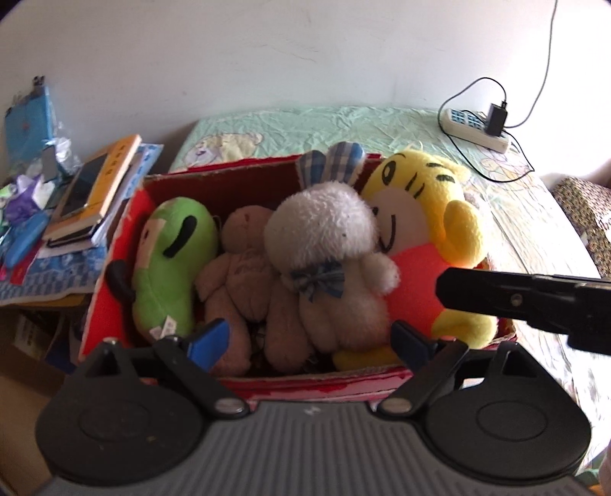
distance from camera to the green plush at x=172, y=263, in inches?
Estimated at 8.0 inches.
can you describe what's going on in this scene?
a black gripper is in front of an open red box holding four stuffed toys: a green one, a pinkish-brown bear, a whitish bunny with a checked bow, and a yellow one in red. the box sits on a pale patterned cloth against a plain wall, with a power strip behind it on the right. books and other clutter are piled on the left.
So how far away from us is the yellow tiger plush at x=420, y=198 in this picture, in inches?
7.0 inches.
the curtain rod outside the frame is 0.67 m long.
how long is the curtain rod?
0.67 m
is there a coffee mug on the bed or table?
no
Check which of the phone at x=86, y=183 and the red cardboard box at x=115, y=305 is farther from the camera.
The more distant is the phone.
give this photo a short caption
plush toys in an open box
